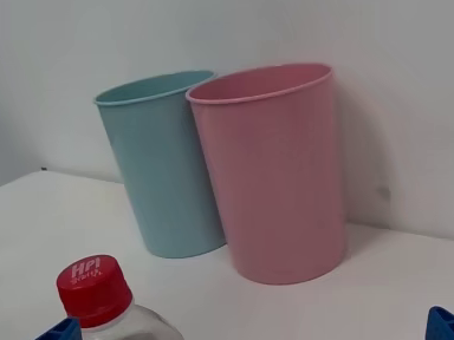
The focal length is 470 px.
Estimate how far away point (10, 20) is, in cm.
92.2
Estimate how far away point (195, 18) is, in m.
0.642
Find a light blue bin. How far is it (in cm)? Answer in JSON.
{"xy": [156, 148], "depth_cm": 55.8}
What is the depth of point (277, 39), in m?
0.582
